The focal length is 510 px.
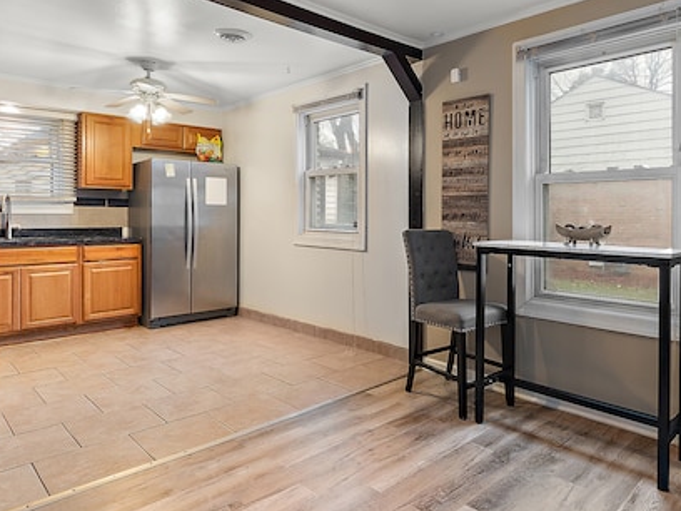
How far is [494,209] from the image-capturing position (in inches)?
128

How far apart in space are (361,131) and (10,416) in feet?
9.85

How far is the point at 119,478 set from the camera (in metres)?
2.44

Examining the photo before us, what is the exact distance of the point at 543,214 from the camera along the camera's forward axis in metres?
3.04

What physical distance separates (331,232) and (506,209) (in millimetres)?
1937

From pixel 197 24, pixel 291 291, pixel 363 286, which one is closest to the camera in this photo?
pixel 197 24

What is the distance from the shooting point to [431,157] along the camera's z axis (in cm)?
366

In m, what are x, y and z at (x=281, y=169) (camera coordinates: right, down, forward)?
(-0.58, -0.89, 5.25)

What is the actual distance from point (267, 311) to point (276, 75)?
239cm

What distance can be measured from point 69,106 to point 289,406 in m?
4.00

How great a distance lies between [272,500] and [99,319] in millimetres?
3715

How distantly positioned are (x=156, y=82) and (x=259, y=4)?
2472mm

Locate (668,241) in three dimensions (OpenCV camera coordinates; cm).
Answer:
(174, -7, 248)

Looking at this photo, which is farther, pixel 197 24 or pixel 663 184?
pixel 197 24

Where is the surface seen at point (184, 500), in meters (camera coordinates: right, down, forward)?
(-0.61, 0.98, 2.23)

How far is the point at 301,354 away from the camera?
4.28 m

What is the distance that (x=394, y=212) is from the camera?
4.02 m

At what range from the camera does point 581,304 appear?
286cm

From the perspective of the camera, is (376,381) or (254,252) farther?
(254,252)

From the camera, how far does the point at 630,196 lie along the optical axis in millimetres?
2628

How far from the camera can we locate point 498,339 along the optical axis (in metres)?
3.27

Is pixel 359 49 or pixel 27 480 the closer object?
pixel 27 480

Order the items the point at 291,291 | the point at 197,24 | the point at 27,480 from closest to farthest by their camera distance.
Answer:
the point at 27,480, the point at 197,24, the point at 291,291
